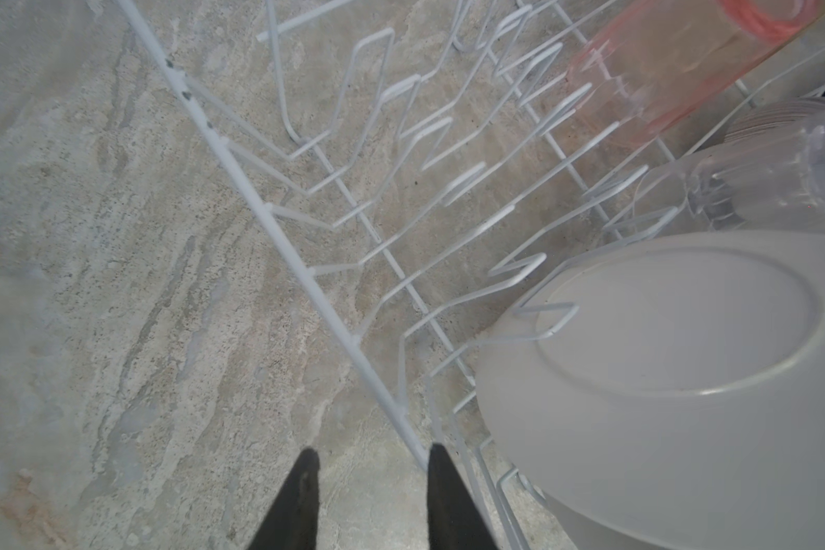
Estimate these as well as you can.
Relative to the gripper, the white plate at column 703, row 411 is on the right.
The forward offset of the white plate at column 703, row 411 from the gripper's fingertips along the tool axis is 0.022 m.
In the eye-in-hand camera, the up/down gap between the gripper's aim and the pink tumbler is 0.120 m up.
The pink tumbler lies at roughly 0.173 m from the camera.
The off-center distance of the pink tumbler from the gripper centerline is 0.184 m to the right.
